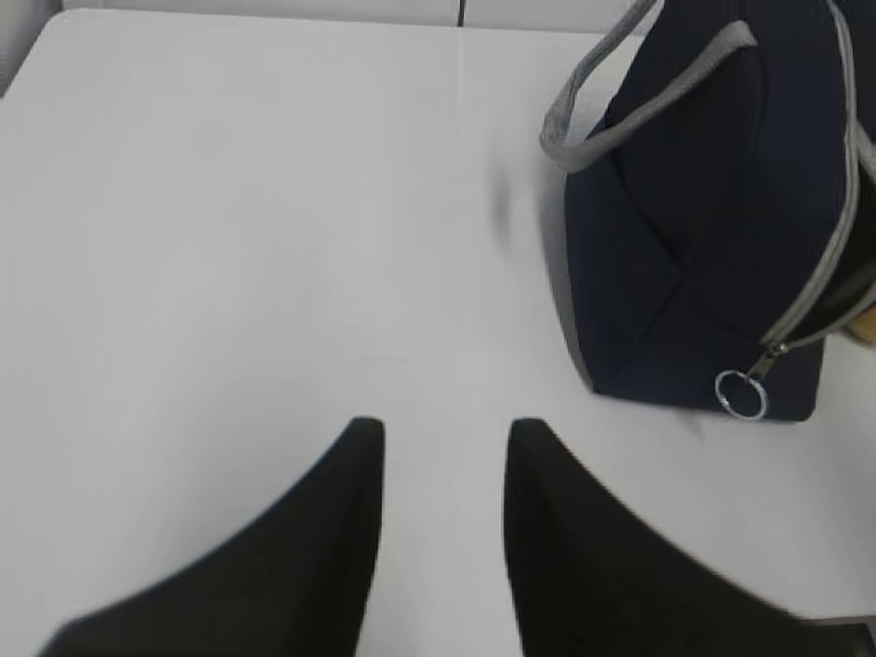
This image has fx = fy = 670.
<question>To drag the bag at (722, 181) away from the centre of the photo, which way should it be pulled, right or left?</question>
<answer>right</answer>
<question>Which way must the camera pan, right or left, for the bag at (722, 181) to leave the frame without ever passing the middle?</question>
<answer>left</answer>
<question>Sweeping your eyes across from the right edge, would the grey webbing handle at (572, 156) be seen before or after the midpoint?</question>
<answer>before</answer>
